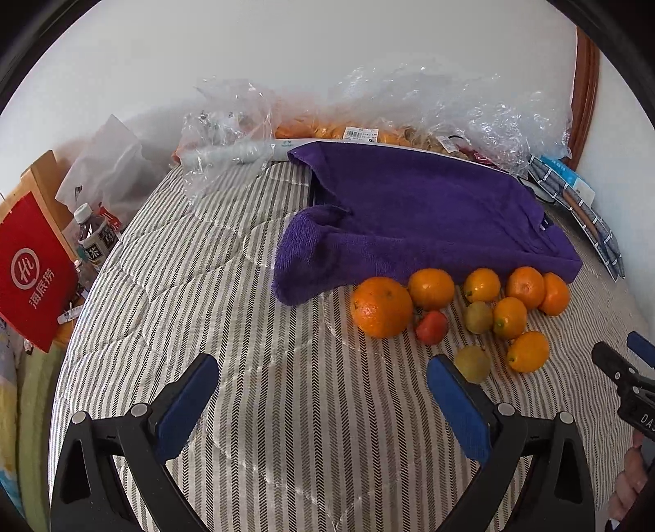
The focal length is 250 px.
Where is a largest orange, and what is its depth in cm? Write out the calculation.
Location: (383, 307)
Edge pixels: (382, 277), (382, 338)
Size in the image = 338 - 277 = 61 px
Real size ≈ 3.9 cm
Depth = focal length · real size / size in the image = 250 · 3.9 / 61 = 16.0 cm
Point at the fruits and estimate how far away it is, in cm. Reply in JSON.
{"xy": [471, 311], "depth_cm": 16.3}
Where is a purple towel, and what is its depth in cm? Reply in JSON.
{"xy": [409, 213], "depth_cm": 25.3}
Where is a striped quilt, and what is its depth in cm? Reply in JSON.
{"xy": [287, 409], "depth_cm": 13.3}
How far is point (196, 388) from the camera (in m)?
0.084
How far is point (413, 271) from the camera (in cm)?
18.8
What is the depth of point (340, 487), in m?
0.104
